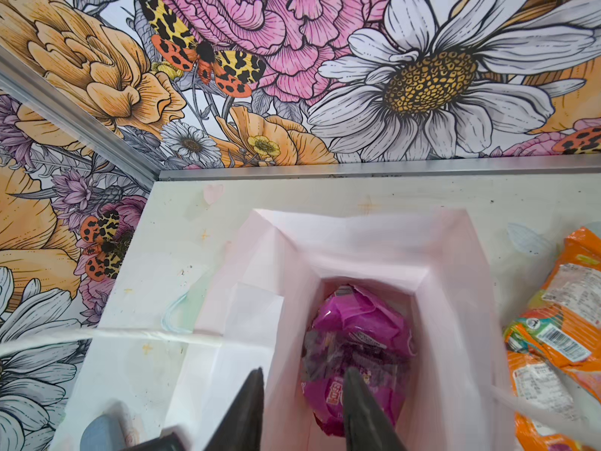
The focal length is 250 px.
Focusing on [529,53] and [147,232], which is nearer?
[529,53]

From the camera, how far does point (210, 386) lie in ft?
0.45

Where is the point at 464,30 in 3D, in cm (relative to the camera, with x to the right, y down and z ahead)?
(16.7, -18.5, 26.5)

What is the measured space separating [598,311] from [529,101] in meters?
0.23

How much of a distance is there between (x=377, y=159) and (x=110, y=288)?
65.5 cm

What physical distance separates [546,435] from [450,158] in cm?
35.4

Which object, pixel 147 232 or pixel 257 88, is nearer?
pixel 257 88

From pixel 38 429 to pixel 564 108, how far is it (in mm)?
986

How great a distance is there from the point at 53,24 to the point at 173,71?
0.508ft

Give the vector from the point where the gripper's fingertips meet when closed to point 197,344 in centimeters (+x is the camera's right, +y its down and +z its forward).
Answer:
(-5.8, 0.8, 5.0)

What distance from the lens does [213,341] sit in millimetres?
142

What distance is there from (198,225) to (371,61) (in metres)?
0.42

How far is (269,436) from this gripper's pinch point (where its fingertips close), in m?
0.13

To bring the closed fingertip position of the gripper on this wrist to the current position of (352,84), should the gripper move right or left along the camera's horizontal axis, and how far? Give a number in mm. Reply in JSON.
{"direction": "right", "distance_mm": 70}

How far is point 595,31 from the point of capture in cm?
24.6

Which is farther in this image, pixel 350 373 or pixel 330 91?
pixel 330 91

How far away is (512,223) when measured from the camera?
0.34 metres

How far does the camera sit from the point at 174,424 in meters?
0.13

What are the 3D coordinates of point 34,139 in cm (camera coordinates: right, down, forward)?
(-48.5, -14.6, 47.2)

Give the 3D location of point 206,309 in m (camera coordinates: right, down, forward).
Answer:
(-0.056, 0.047, 0.148)

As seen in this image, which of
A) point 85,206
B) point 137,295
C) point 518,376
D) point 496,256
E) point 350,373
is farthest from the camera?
point 85,206

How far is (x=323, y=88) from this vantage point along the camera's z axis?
35.7cm

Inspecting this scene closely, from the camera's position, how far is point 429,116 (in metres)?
0.36

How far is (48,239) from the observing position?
48.9 centimetres

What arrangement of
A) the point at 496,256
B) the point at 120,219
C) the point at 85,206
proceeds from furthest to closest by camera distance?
the point at 120,219 → the point at 85,206 → the point at 496,256

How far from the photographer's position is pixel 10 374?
1.440 feet

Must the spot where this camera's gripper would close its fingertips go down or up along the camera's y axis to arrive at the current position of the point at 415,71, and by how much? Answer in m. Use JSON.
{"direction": "up", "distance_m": 0.227}
